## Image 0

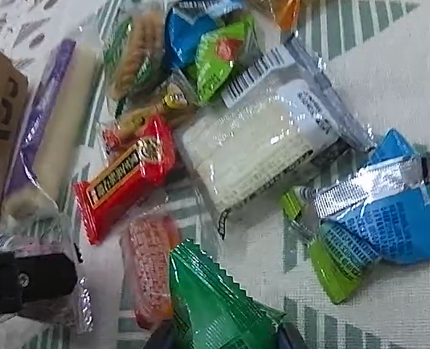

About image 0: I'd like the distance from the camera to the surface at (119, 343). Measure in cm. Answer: 21.3
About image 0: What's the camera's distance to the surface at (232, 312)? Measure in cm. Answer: 12.1
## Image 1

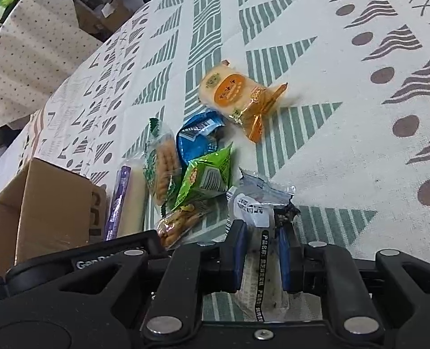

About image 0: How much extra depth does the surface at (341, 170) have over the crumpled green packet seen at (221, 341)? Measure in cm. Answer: 6.9
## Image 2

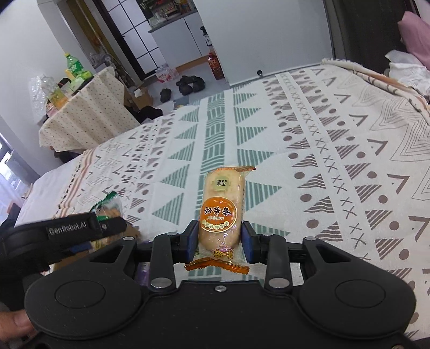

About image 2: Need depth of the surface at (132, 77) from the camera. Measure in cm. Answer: 291.6
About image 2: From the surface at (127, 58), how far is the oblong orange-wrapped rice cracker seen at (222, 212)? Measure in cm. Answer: 357.4
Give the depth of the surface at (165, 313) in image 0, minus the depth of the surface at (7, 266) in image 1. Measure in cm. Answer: -16.5
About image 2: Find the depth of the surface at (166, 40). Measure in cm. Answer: 211.0
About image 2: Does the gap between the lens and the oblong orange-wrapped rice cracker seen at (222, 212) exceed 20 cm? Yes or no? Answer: no
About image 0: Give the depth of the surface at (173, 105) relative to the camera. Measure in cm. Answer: 23.5
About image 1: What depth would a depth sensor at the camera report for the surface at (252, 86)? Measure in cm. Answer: 24.1
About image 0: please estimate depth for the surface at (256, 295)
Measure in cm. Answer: 19.1
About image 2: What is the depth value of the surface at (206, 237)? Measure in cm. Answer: 12.2
